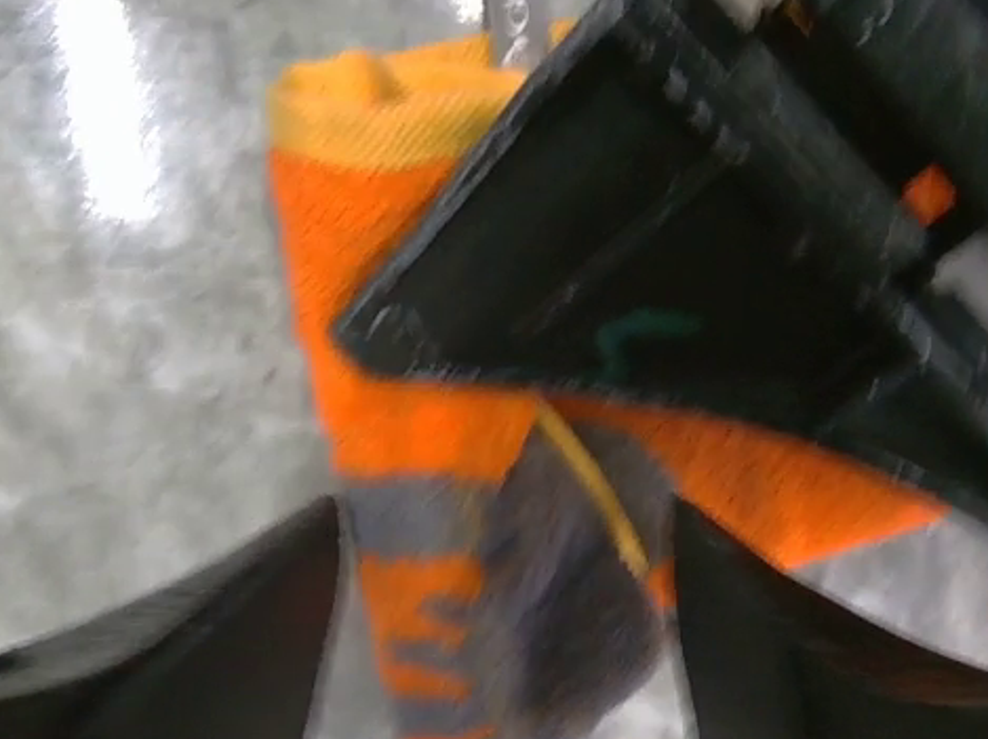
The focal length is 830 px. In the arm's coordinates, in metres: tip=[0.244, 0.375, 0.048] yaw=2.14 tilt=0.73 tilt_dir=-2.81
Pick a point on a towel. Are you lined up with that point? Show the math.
Towel: at (506, 510)
Spot straight below the gripper: (496, 511)
Offset right in the picture: about 0.001 m
Offset up in the picture: about 0.000 m
Picture right, in the arm's axes = (cos(yaw), sin(yaw)) = (cos(2.14), sin(2.14)) = (-0.539, 0.842)
Picture up, in the arm's axes = (-sin(yaw), cos(yaw)) = (-0.842, -0.539)
Move = offset right * picture right + offset up * picture up = 0.001 * (-0.539, 0.842) + 0.000 * (-0.842, -0.539) = (-0.001, 0.001) m
Goal = tip + move = (0.244, 0.375) + (-0.001, 0.001) = (0.243, 0.376) m
Distance to move = sqrt((-0.001)^2 + 0.001^2) = 0.001 m
Lined up (within 0.02 m)? 0.001 < 0.02, so yes
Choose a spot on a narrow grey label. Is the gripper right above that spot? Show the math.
Narrow grey label: at (529, 41)
Spot straight below the gripper: (496, 511)
Offset right in the picture: about 0.012 m
Offset up in the picture: about 0.091 m
Picture right, in the arm's axes = (cos(yaw), sin(yaw)) = (cos(2.14), sin(2.14)) = (-0.539, 0.842)
Picture up, in the arm's axes = (-sin(yaw), cos(yaw)) = (-0.842, -0.539)
Move = offset right * picture right + offset up * picture up = 0.012 * (-0.539, 0.842) + 0.091 * (-0.842, -0.539) = (-0.083, -0.039) m
Goal = tip + move = (0.244, 0.375) + (-0.083, -0.039) = (0.161, 0.336) m
Distance to move = sqrt((-0.083)^2 + (-0.039)^2) = 0.092 m
Lined up (within 0.02 m)? 0.092 >= 0.02, so no
